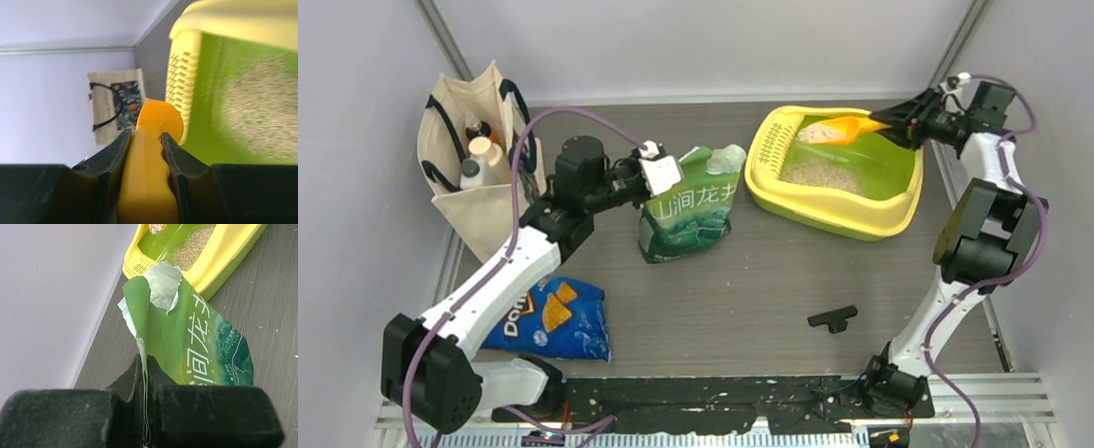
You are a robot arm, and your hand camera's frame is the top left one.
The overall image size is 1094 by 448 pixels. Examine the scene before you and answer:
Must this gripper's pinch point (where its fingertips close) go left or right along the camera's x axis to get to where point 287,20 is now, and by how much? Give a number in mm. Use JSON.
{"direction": "right", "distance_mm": 77}

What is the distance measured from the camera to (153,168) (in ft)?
0.291

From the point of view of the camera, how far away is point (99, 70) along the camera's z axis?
1020 millimetres

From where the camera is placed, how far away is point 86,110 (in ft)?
3.357

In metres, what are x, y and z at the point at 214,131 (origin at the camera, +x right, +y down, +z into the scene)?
(0.135, 0.041, 0.382)

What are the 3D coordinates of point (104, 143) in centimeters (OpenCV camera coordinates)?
(-19.7, 13.8, 79.4)

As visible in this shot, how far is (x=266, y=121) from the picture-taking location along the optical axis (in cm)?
25.7

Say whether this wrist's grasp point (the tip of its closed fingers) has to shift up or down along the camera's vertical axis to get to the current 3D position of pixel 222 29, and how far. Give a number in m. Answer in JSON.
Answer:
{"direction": "up", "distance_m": 0.081}

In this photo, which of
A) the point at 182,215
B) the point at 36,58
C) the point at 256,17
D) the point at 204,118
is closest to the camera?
the point at 182,215

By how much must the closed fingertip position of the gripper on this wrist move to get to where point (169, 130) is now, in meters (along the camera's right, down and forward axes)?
(0.021, 0.000, 0.023)

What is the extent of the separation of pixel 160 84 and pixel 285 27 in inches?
23.10

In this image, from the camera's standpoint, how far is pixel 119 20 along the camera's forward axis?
2.190ft

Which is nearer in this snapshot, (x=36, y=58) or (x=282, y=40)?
(x=282, y=40)

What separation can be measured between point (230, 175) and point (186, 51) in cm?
28.1

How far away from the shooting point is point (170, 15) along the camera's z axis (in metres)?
0.528

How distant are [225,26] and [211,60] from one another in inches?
7.59

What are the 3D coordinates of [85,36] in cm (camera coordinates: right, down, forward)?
(-29.3, -34.3, 82.7)

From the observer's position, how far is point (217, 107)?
36.4 cm

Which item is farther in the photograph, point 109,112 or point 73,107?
point 73,107

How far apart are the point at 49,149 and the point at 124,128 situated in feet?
1.556

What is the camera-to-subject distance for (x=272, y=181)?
0.033 metres

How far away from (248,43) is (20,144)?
108.9cm

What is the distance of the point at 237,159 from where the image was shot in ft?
1.080

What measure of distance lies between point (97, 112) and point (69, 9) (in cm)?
41.0

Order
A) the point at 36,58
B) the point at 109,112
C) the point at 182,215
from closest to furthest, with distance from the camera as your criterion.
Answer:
the point at 182,215, the point at 109,112, the point at 36,58

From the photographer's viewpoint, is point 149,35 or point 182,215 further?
point 149,35

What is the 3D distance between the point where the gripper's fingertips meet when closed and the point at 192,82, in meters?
0.188
